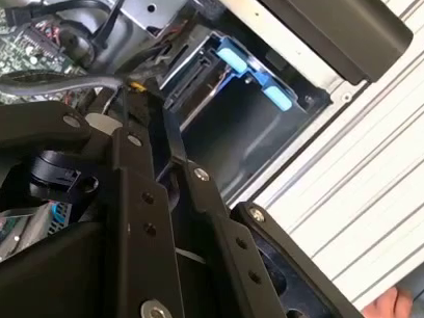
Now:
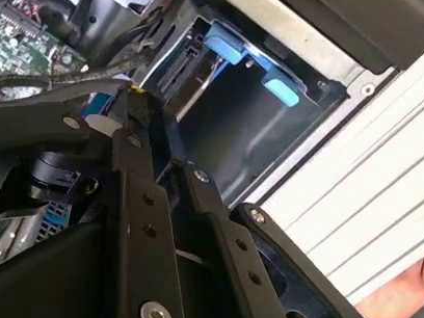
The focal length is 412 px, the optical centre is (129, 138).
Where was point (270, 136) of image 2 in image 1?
[264, 143]
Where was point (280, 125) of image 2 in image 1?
[273, 133]
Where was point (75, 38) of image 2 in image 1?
[88, 61]
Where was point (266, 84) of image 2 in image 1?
[265, 91]
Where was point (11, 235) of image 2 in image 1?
[16, 238]
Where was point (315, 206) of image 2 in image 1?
[295, 231]
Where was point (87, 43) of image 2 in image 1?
[98, 66]
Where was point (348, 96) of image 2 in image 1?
[331, 102]
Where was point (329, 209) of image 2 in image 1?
[308, 235]
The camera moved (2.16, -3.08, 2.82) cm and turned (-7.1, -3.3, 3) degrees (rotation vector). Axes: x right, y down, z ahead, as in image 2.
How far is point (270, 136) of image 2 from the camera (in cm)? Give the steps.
Match in image 1: (264, 143)
Lens distortion: small
Without the rotation = (264, 143) rotated by (7.1, 3.3, -3) degrees = (291, 83)
Disparity in y = 83 − 136 = -53 px
Pixels from centre = 83 − 138 = -55 px
Depth = (focal length × move down − pixels from centre × move ahead) / disparity = (412 × (-3.08) − (-55) × 2.82) / (-53) = (-1268.96 − (-155.1)) / (-53) = -1113.86 / (-53) = 21.0 cm
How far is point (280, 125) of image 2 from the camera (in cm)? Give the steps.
Match in image 1: (273, 133)
Lens distortion: small
Without the rotation = (273, 133) rotated by (7.1, 3.3, -3) degrees = (300, 72)
Disparity in y = 72 − 125 = -53 px
Pixels from centre = 72 − 138 = -66 px
Depth = (focal length × move down − pixels from centre × move ahead) / disparity = (412 × (-3.08) − (-66) × 2.82) / (-53) = (-1268.96 − (-186.12)) / (-53) = -1082.84 / (-53) = 20.4 cm
